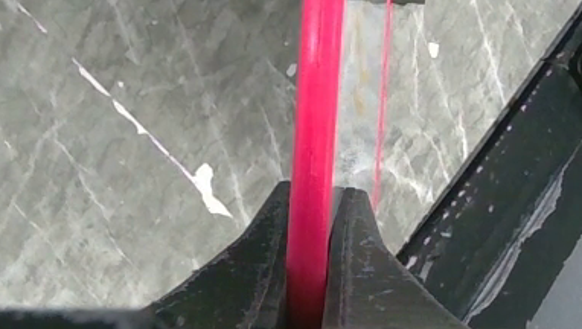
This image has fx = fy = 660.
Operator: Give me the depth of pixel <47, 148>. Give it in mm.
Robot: 322 millimetres
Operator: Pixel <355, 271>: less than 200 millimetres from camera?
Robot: Yes
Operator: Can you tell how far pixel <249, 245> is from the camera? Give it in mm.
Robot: 104 millimetres
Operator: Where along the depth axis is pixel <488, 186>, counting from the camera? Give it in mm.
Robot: 450 millimetres
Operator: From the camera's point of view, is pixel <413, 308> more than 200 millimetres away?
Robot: No
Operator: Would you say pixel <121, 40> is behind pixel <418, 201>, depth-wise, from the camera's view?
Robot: No
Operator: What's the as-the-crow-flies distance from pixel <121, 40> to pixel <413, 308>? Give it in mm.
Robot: 285 millimetres
